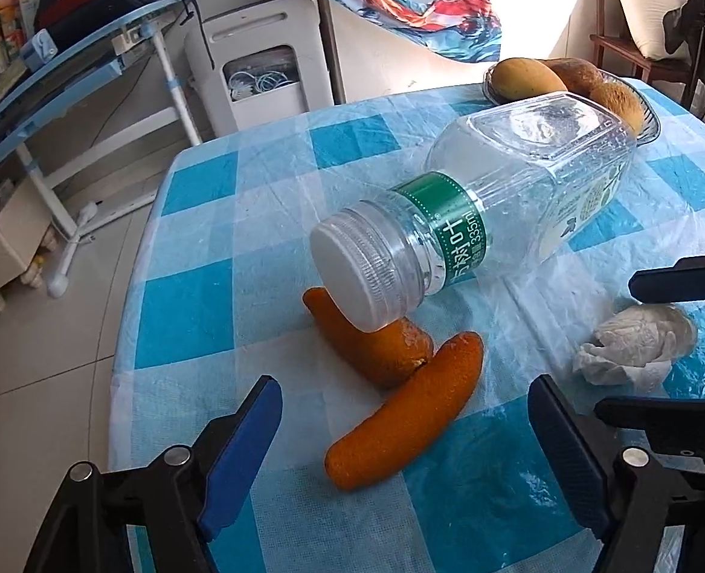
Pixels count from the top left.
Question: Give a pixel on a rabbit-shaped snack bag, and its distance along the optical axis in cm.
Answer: Not visible

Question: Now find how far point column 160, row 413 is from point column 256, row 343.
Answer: 5.4 cm

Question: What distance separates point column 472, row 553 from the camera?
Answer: 9.0 cm

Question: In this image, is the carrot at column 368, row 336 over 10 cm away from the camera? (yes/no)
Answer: Yes

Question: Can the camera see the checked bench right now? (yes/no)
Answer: Yes

